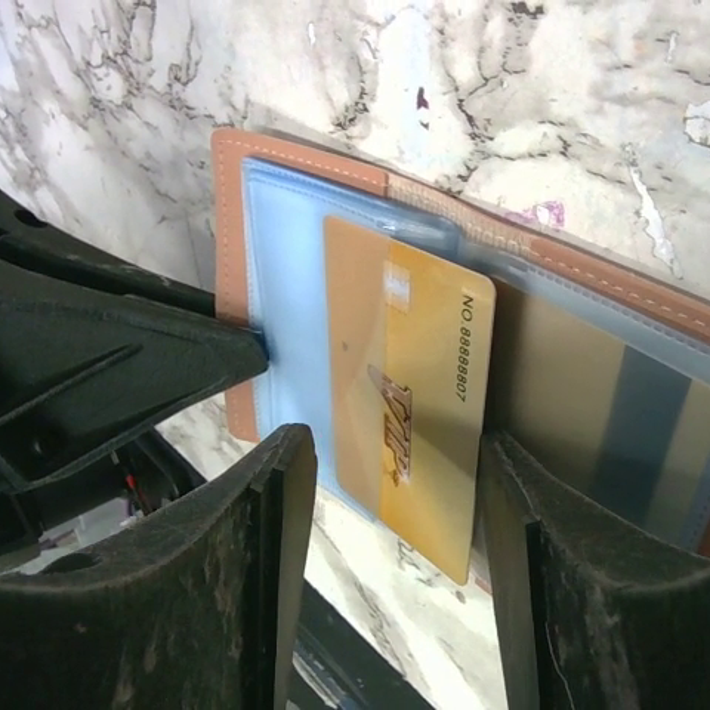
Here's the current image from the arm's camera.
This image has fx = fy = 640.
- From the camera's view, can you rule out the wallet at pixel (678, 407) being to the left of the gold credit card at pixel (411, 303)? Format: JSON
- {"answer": "yes"}
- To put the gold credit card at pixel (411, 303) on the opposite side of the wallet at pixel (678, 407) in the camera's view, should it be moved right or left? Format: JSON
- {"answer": "right"}
